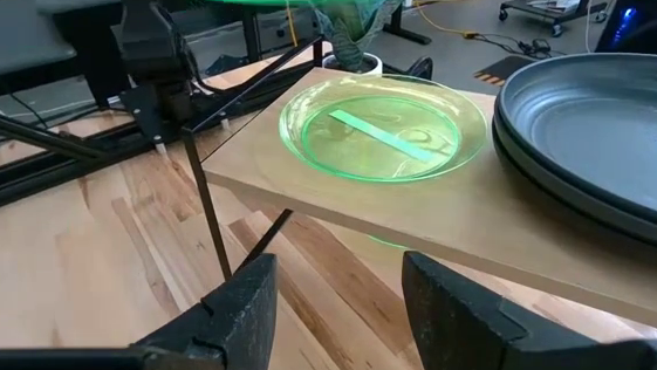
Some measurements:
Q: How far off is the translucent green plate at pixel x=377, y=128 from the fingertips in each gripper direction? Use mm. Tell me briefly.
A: Head 46 millimeters right, 5 millimeters up and 212 millimeters forward.
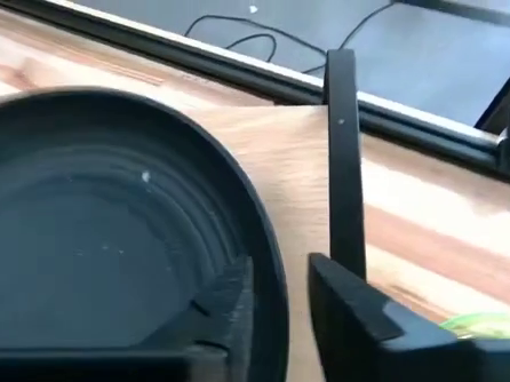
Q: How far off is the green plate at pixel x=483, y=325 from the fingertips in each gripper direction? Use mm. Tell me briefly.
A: Head 161 millimeters right, 118 millimeters down and 124 millimeters forward.
